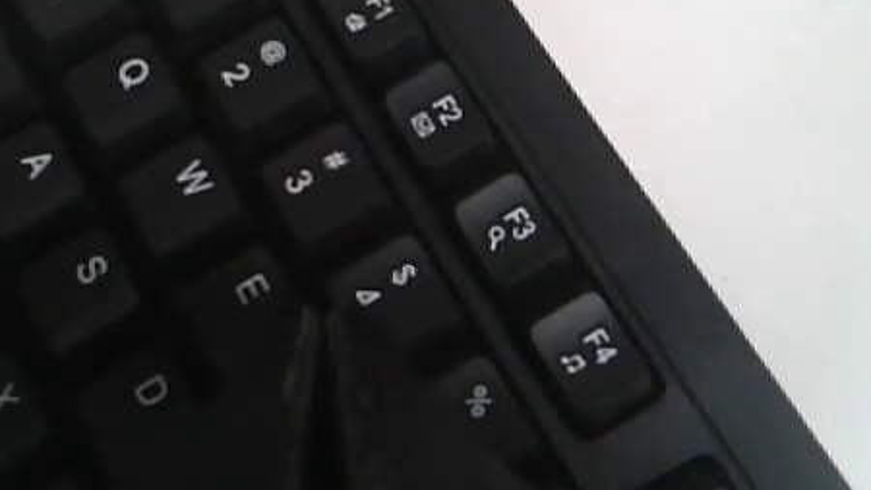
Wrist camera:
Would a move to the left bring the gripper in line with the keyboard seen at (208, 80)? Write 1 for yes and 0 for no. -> 1
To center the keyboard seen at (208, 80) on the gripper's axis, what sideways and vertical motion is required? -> It's 0.6 inches left and 1.4 inches up in the gripper's frame.
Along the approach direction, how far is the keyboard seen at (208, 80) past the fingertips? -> Something like 1.4 inches.
